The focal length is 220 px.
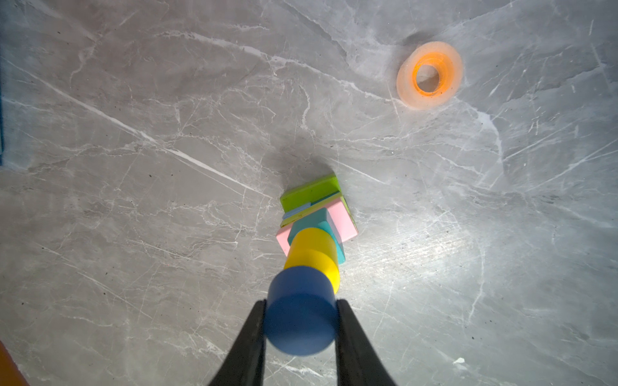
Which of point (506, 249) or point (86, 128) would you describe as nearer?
point (506, 249)

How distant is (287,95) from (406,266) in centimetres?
22.2

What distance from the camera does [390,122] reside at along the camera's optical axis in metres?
0.222

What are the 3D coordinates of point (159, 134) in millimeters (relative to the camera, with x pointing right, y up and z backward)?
(-164, 60, -251)

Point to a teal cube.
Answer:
(307,220)

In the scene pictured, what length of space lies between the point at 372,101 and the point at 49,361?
1.922 ft

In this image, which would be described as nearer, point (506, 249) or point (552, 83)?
point (552, 83)

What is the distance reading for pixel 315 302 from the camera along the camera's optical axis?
3.20 inches

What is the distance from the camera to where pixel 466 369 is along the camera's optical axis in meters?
0.263

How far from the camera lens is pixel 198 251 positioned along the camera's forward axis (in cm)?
27.3

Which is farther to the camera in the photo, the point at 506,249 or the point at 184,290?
the point at 184,290

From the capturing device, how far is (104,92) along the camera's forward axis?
0.249 metres

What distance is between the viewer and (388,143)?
226mm

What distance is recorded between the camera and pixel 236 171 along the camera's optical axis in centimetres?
24.9

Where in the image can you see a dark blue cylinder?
(301, 315)

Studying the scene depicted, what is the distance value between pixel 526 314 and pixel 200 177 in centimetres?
39.9

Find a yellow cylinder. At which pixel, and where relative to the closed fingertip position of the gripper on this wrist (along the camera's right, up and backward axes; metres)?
(314,254), offset (0.007, 0.021, -0.013)

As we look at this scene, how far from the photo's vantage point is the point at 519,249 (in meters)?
0.231

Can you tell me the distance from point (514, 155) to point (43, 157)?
0.541 metres

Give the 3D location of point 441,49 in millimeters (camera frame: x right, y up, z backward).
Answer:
(124, 116, -190)
